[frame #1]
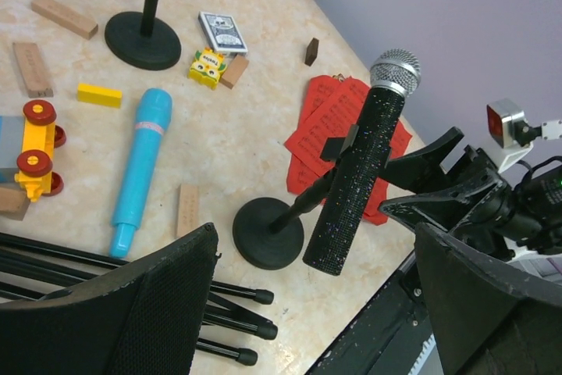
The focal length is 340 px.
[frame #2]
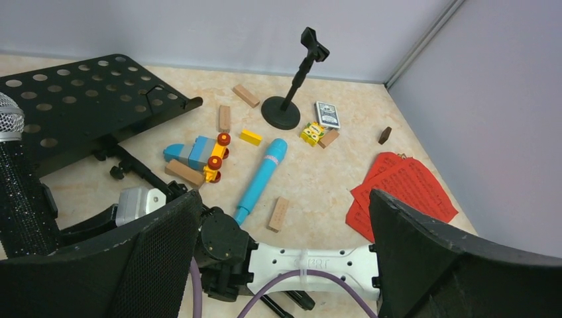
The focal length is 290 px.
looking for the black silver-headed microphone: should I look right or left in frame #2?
Left.
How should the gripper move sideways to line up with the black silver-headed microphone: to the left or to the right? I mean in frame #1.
Right.
